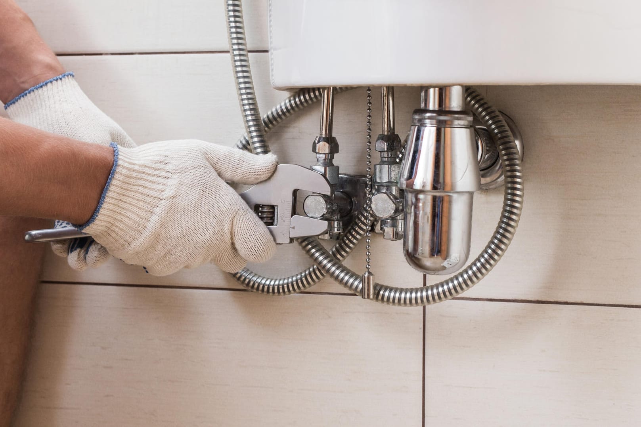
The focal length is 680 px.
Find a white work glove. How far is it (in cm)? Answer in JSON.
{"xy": [181, 206], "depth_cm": 56.1}
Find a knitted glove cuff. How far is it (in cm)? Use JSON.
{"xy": [128, 197], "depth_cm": 55.2}
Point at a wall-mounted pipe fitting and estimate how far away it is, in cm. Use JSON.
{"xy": [440, 182], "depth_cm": 51.0}
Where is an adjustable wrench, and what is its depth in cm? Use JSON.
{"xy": [252, 197], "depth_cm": 59.6}
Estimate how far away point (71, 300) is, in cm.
73.5
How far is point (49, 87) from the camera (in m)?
0.65
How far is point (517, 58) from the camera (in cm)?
45.6
